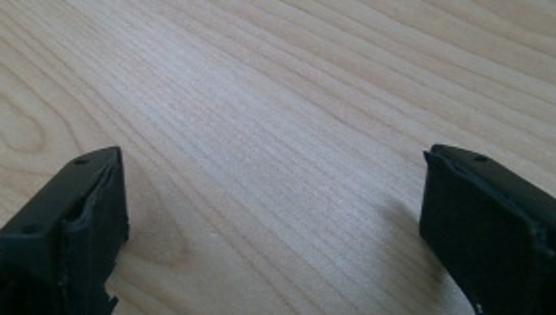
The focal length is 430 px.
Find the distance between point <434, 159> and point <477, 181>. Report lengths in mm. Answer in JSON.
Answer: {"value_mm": 12}
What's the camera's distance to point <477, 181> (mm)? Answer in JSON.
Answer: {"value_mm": 76}
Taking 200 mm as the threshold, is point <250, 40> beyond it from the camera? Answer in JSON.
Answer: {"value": false}
